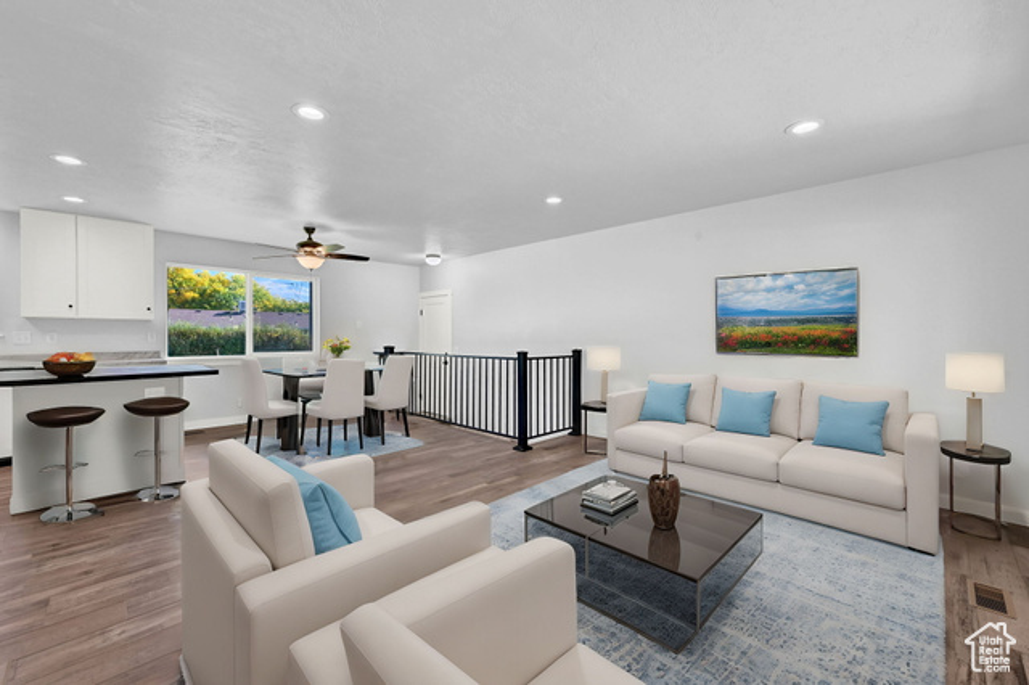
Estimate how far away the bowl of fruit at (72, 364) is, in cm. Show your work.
Edge pixels: (42, 364), (95, 364)
True size ≈ 37.9 cm
Apparent size = 95 - 42 = 53 px
Focal length ≈ 450 px
Distance = focal length · true size / apparent size = 450 · 37.9 / 53 = 321.8 cm
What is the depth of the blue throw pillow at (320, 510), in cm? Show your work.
Edge pixels: (275, 456), (325, 552)
True size ≈ 35.0 cm
Apparent size = √((325 - 275)² + (552 - 456)²) = 108 px
Distance = focal length · true size / apparent size = 450 · 35.0 / 108 = 145.8 cm
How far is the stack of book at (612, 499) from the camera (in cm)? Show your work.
Edge pixels: (586, 489), (634, 505)
True size ≈ 28.7 cm
Apparent size = √((634 - 586)² + (505 - 489)²) = 51 px
Distance = focal length · true size / apparent size = 450 · 28.7 / 51 = 253.2 cm
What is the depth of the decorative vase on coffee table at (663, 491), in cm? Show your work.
Edge pixels: (665, 450), (664, 531)
True size ≈ 41.0 cm
Apparent size = √((665 - 664)² + (531 - 450)²) = 81 px
Distance = focal length · true size / apparent size = 450 · 41.0 / 81 = 227.8 cm
